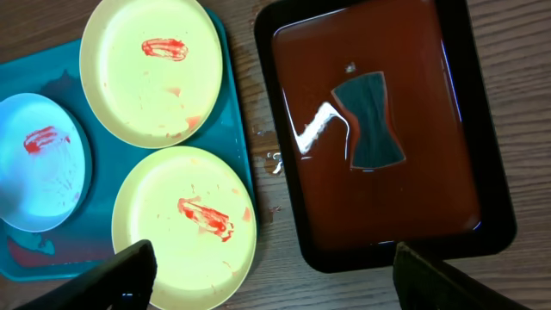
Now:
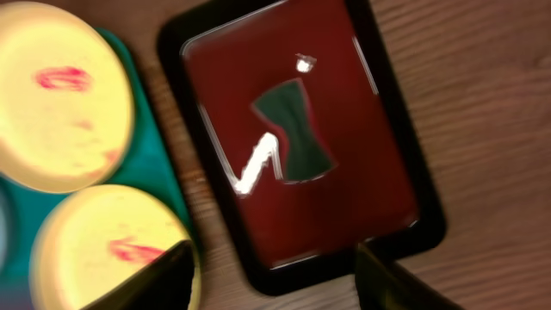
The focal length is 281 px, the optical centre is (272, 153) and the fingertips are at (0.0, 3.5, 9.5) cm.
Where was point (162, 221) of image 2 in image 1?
[229, 188]
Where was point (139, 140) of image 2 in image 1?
[219, 111]
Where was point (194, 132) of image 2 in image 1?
[272, 110]
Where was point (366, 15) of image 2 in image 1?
[459, 18]
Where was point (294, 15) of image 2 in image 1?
[381, 15]
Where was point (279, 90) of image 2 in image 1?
[363, 81]
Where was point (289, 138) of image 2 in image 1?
[362, 127]
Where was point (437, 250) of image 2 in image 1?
[495, 258]
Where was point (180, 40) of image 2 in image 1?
[275, 25]
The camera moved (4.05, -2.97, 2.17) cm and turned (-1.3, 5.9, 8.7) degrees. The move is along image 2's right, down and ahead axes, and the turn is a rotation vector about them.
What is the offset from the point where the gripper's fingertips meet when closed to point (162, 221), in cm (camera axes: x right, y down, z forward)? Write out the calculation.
Match in image 1: (229, 188)
Lens distortion: small
With the camera's turn undone = (229, 188) rotated by (1.3, -5.9, -8.7) degrees = (205, 191)
Disparity in x = 205 − 162 = 43 px
Pixels from centre = 205 − 272 = -67 px
Depth = (focal length × move right − pixels from centre × move ahead) / disparity = (281 × 4.05 − (-67) × 2.17) / 43 = (1138.05 − (-145.39)) / 43 = 1283.44 / 43 = 29.8 cm
Right of the camera ≈ -11.8 cm
Down from the camera ≈ 7.3 cm
Offset = (right, down, depth) − fingertips = (-11.8, 7.3, 29.8) − (0.0, 3.5, 9.5) = (-11.8, 3.8, 20.3) cm
Would the fingertips close on that exact spot? no
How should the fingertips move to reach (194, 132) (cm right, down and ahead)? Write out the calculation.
Match in image 1: (272, 110)
Lens distortion: small
With the camera's turn undone = (272, 110) rotated by (1.3, -5.9, -8.7) degrees = (236, 106)
Disparity in x = 236 − 194 = 42 px
Pixels from centre = 236 − 272 = -36 px
Depth = (focal length × move right − pixels from centre × move ahead) / disparity = (281 × 4.05 − (-36) × 2.17) / 42 = (1138.05 − (-78.12)) / 42 = 1216.17 / 42 = 29.0 cm
Right of the camera ≈ -8.2 cm
Down from the camera ≈ -2.2 cm
Offset = (right, down, depth) − fingertips = (-8.2, -2.2, 29.0) − (0.0, 3.5, 9.5) = (-8.2, -5.7, 19.5) cm
Would the fingertips close on that exact spot? no
